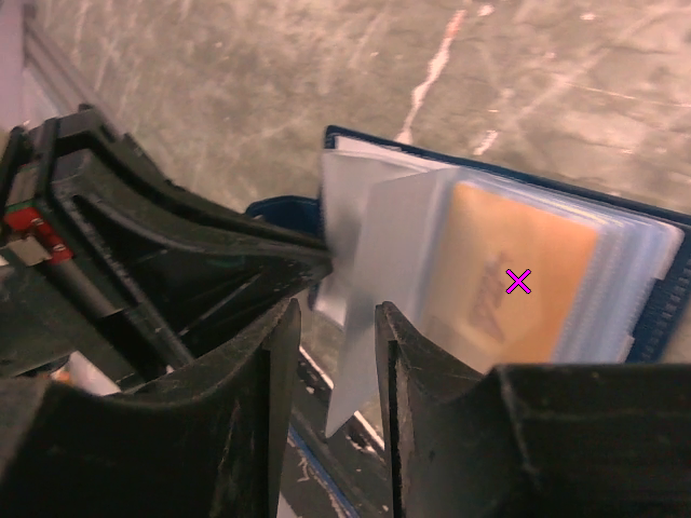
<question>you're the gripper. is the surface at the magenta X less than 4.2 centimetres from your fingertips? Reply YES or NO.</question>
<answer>NO</answer>
